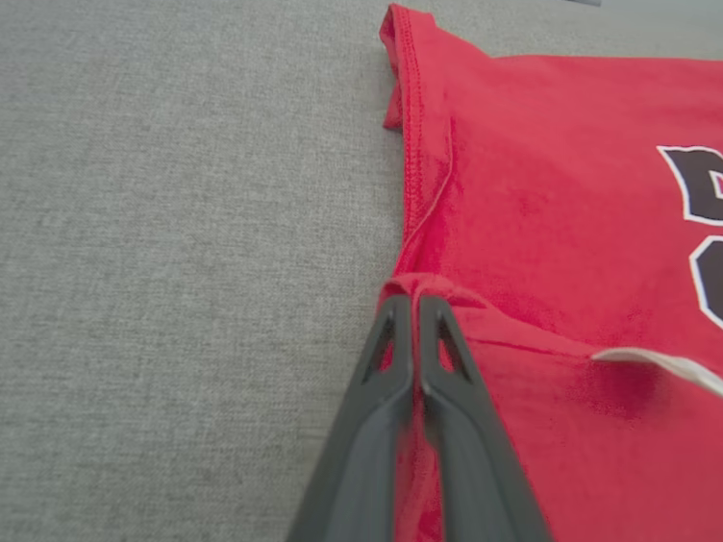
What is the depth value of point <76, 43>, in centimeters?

I'd estimate 22 cm.

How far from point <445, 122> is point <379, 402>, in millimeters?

Somewhere around 138 mm.

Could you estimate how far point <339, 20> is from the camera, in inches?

Close to 10 in.

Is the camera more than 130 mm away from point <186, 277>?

Yes.

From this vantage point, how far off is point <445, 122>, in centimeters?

That's 18 cm.

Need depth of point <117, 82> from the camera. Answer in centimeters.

Maybe 21 cm.

